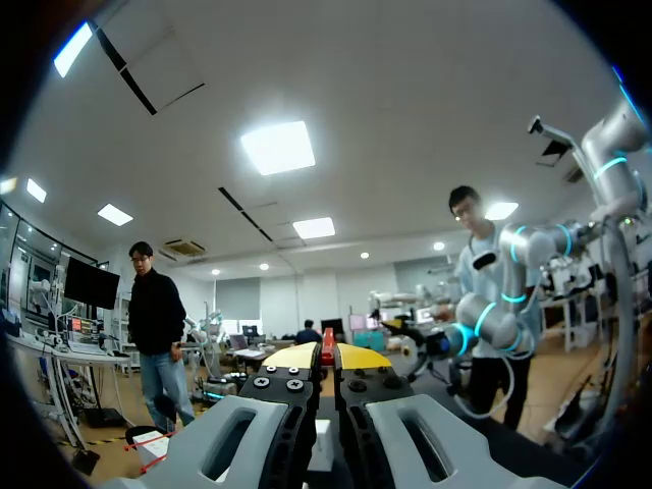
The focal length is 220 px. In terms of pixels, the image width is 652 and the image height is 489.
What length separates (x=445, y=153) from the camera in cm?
202.9

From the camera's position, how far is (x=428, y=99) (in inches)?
53.88

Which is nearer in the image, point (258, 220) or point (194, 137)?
point (194, 137)

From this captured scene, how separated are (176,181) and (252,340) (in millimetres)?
3960

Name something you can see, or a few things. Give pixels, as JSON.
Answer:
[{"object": "red tape", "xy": [326, 349]}]

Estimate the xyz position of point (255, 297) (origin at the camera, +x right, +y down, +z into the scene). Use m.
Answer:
(-1.875, 1.132, 5.033)

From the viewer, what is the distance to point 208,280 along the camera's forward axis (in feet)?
17.492

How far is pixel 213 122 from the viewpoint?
138.1cm

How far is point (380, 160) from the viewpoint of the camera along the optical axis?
2.159 meters

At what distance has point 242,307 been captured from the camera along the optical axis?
499.2 cm

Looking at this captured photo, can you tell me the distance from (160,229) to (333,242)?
3214mm

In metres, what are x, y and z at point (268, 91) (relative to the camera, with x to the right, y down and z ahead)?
(-0.470, -1.212, 1.240)

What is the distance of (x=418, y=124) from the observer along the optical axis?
5.462 ft

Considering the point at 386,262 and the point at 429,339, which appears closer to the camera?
the point at 429,339

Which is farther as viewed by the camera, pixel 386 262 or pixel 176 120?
pixel 386 262

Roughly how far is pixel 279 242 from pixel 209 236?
4.325 ft

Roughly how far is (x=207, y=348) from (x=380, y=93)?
3.452 metres

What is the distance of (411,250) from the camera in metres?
4.641
